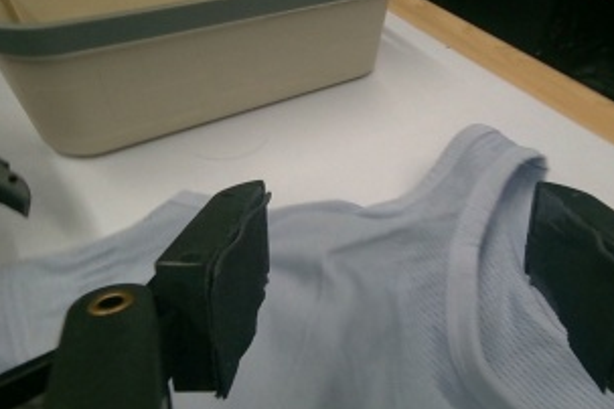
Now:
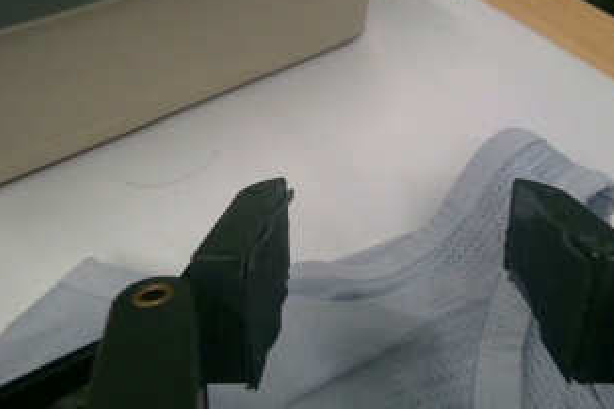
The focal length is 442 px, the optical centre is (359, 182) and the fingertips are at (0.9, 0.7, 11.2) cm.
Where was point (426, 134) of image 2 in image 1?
[419, 139]
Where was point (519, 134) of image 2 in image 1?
[480, 128]
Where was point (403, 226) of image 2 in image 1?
[399, 192]
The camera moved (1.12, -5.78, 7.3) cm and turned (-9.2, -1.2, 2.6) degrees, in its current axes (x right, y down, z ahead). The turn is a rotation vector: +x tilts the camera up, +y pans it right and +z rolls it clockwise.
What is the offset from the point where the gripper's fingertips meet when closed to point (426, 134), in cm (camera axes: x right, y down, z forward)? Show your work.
In image 1: (419, 139)
Lens distortion: small
Without the rotation = (419, 139) rotated by (9.2, 1.2, -2.6) degrees = (427, 62)
Disparity in y = 62 − 134 = -72 px
Pixels from centre = 62 − 182 = -120 px
Depth = (focal length × move down − pixels from centre × move ahead) ÷ disparity = (442 × (-5.78) − (-120) × 7.3) ÷ (-72) = (-2554.76 − (-876)) ÷ (-72) = -1678.76 ÷ (-72) = 23.3 cm
Right of the camera = (x − centre x) × depth ÷ focal length = (426 − 359) × 23.3 ÷ 442 = 3.5 cm
Down from the camera = (y − centre y) × depth ÷ focal length = (134 − 182) × 23.3 ÷ 442 = -2.5 cm
From the fingertips = (right, down, depth) − fingertips = (3.5, -2.5, 23.3) − (0.9, 0.7, 11.2) = (2.6, -3.2, 12.1) cm
Between the fingers? no
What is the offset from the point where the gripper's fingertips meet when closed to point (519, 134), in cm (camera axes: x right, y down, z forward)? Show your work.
In image 1: (480, 128)
Lens distortion: small
Without the rotation = (480, 128) rotated by (9.2, 1.2, -2.6) degrees = (490, 47)
Disparity in y = 47 − 134 = -87 px
Pixels from centre = 47 − 182 = -135 px
Depth = (focal length × move down − pixels from centre × move ahead) ÷ disparity = (442 × (-5.78) − (-135) × 7.3) ÷ (-87) = (-2554.76 − (-985.5)) ÷ (-87) = -1569.26 ÷ (-87) = 18.0 cm
Right of the camera = (x − centre x) × depth ÷ focal length = (519 − 359) × 18.0 ÷ 442 = 6.5 cm
Down from the camera = (y − centre y) × depth ÷ focal length = (134 − 182) × 18.0 ÷ 442 = -2.0 cm
From the fingertips = (right, down, depth) − fingertips = (6.5, -2.0, 18.0) − (0.9, 0.7, 11.2) = (5.6, -2.7, 6.8) cm
Between the fingers? no
